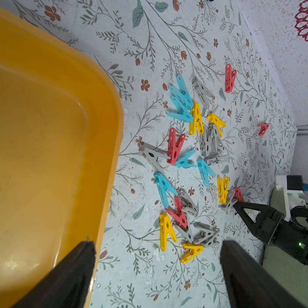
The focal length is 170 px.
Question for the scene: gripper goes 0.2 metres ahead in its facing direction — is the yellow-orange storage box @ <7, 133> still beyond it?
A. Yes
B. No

B. No

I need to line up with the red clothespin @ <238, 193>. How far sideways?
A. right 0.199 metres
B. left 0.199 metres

A. right 0.199 metres

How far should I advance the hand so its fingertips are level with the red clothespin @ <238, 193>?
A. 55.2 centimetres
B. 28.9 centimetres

B. 28.9 centimetres

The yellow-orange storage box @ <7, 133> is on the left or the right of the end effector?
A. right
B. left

B. left

